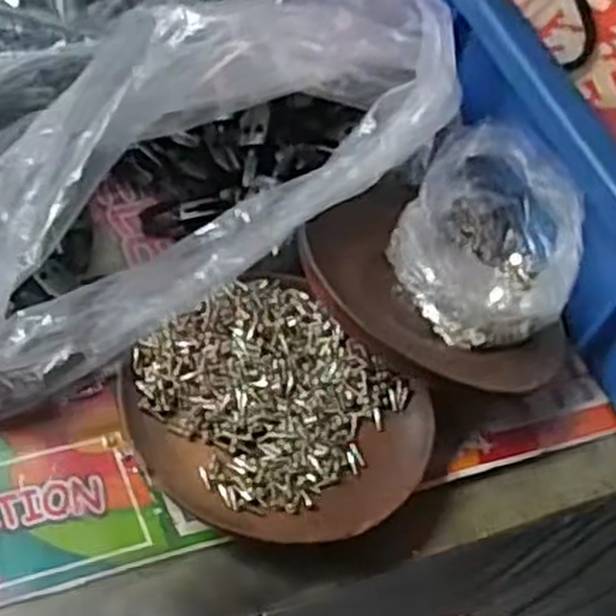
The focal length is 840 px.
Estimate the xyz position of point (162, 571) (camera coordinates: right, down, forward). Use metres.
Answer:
(-0.049, 0.090, 0.274)

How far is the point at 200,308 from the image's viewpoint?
32.6 centimetres

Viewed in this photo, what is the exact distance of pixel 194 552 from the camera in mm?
282

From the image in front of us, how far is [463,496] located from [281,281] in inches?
4.37

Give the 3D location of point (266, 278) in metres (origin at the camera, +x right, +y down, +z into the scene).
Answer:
(-0.018, -0.011, 0.349)

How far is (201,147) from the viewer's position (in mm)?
388

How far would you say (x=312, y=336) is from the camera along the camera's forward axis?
1.107 ft

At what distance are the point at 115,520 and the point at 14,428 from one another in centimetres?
5.4

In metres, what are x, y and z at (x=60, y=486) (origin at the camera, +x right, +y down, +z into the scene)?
(-0.089, 0.064, 0.289)

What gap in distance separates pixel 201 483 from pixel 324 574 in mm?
55

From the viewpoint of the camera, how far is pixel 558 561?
314mm

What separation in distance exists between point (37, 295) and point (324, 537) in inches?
5.64

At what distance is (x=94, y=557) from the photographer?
0.273 m

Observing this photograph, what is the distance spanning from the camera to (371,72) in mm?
380

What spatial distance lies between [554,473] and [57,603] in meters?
0.201

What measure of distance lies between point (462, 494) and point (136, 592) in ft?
0.438

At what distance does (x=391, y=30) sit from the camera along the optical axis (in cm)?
37.6

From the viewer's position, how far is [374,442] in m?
0.320
